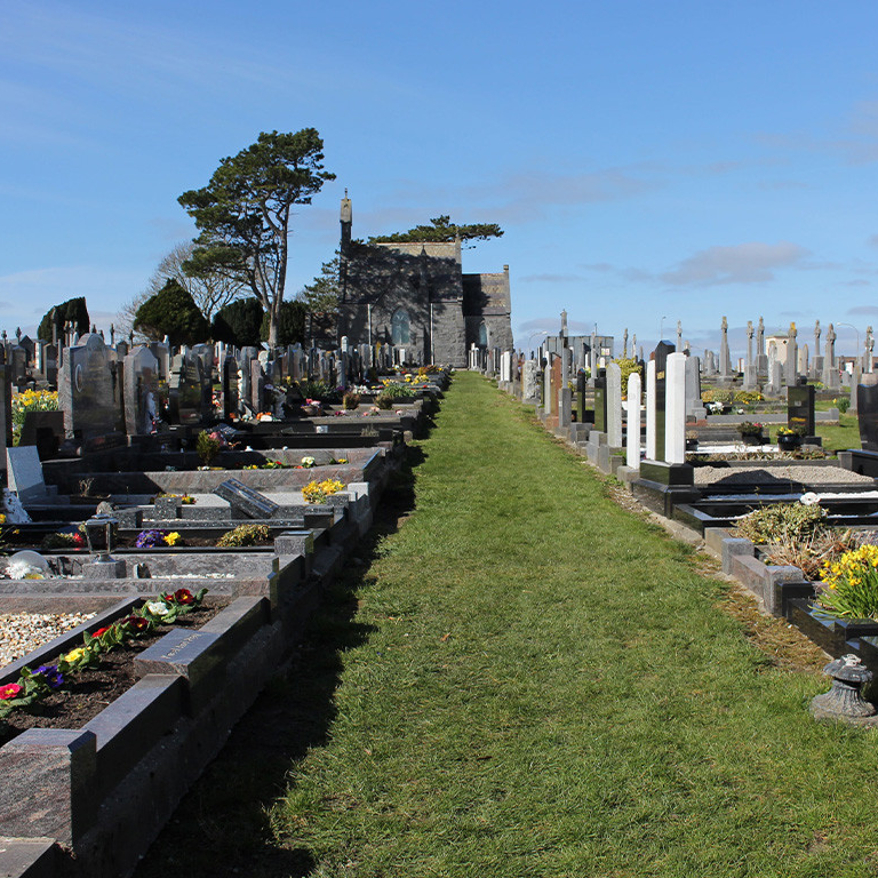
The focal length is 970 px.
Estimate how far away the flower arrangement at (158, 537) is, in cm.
754.7
